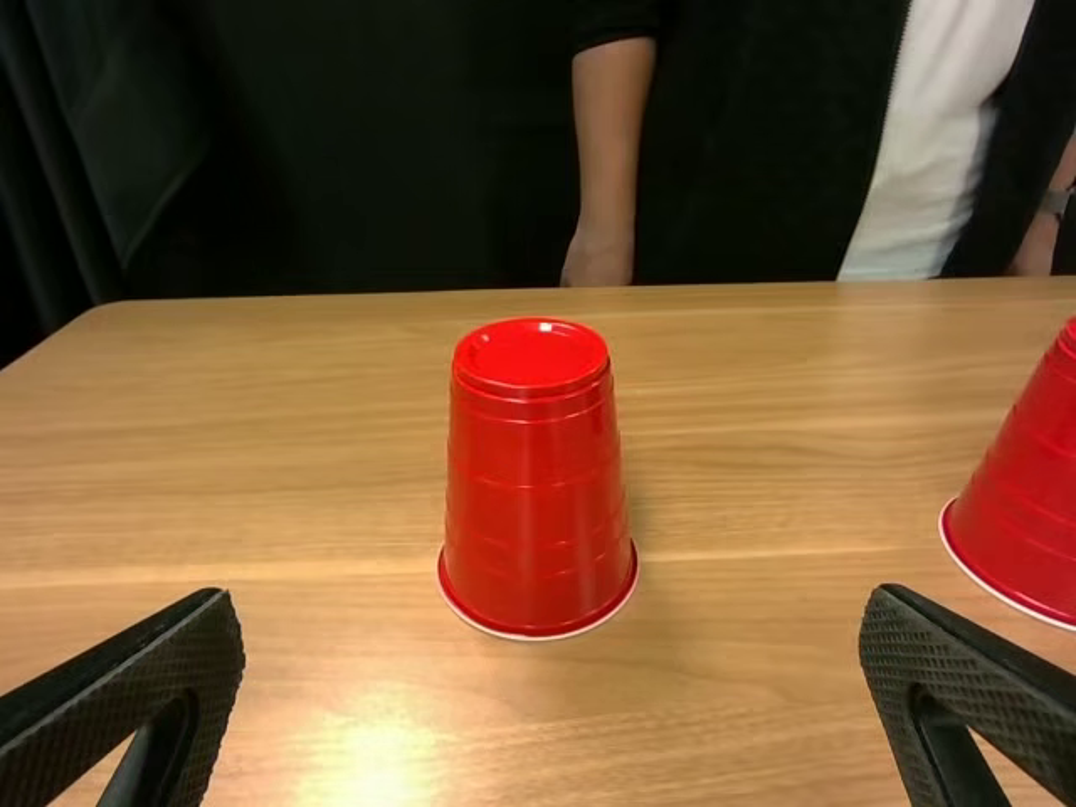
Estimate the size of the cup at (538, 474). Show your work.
Physical span ≈ 13.5 cm
Edge pixels: (538, 318), (538, 638)
Span in the image = 638 - 318 = 320 px
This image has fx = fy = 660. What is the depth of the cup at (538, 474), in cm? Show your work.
Distance from the camera = focal length × physical span / span in the image = 660 × 13.5 / 320 = 27.8 cm
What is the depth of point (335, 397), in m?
0.456
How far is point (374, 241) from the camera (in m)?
0.675
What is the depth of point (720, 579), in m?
0.306
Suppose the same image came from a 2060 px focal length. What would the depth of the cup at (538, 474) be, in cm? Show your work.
Distance from the camera = focal length × physical span / span in the image = 2060 × 13.5 / 320 = 86.9 cm
